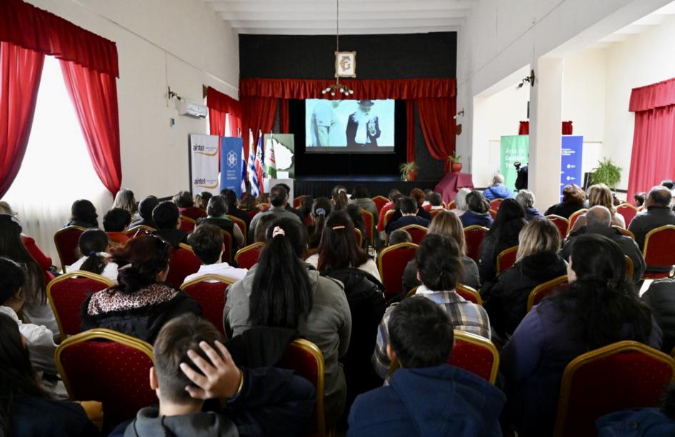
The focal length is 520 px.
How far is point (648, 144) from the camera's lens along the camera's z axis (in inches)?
437

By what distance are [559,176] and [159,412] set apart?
26.0 ft

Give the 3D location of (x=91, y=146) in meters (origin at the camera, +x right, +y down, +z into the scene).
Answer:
(-3.11, -0.91, 6.62)

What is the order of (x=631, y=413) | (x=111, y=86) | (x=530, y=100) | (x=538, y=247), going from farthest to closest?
(x=530, y=100), (x=111, y=86), (x=538, y=247), (x=631, y=413)

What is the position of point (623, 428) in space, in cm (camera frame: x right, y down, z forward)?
(73, 54, 135)

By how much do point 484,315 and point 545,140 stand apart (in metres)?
6.60

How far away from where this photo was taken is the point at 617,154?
40.8 feet

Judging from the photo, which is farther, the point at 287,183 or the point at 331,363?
the point at 287,183

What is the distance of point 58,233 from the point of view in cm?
432

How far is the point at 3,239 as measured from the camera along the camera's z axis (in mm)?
2859

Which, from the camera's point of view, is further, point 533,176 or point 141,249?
point 533,176

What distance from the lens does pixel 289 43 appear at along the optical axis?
46.5 feet

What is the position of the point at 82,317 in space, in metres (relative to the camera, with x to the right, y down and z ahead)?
(-1.03, 0.40, 2.11)

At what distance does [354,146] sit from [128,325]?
1352 cm

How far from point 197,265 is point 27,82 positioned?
3161mm

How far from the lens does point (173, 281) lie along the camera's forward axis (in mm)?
3678

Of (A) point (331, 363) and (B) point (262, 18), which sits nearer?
(A) point (331, 363)

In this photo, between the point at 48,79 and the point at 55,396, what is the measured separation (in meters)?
5.38

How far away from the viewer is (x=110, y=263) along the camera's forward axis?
3.05 metres

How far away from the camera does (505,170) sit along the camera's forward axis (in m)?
11.1

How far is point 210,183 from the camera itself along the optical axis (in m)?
11.1

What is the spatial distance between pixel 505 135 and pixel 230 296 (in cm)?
1178

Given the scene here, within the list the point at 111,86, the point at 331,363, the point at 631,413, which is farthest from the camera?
the point at 111,86
